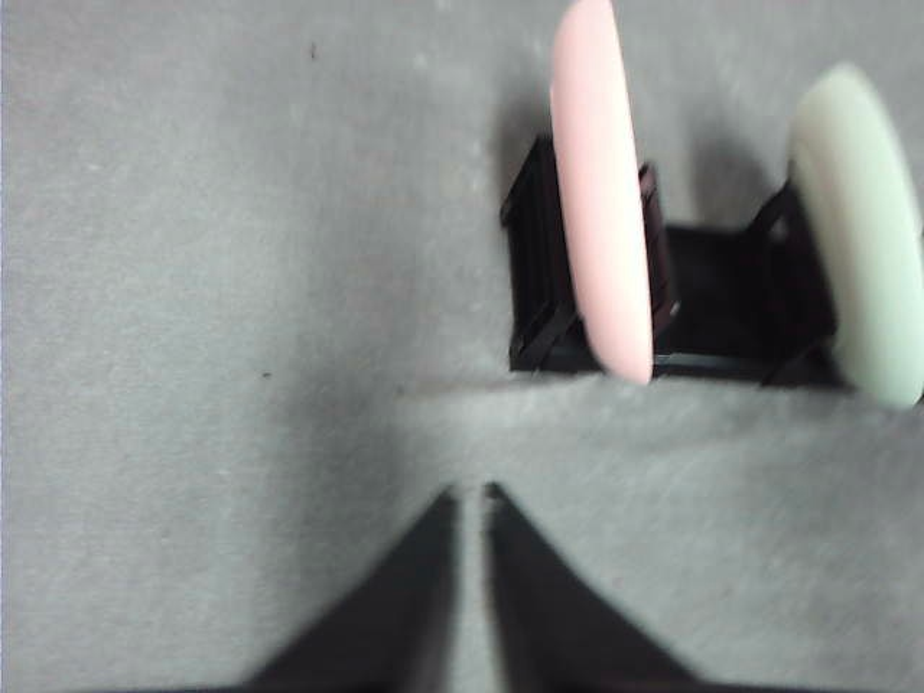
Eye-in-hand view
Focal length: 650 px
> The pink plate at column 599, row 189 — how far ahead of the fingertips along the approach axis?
Close to 16.5 cm.
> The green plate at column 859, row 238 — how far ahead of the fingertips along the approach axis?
Close to 20.8 cm.
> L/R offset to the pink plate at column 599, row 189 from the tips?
Approximately 5.0 cm right.
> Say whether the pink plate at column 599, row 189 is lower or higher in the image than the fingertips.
The pink plate at column 599, row 189 is higher in the image.
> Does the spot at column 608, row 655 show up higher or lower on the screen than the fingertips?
The spot at column 608, row 655 is lower in the image.
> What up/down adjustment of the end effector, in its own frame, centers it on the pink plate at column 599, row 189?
Shift 3.8 cm up.
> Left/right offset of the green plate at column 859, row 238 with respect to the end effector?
Just about 18.4 cm right.
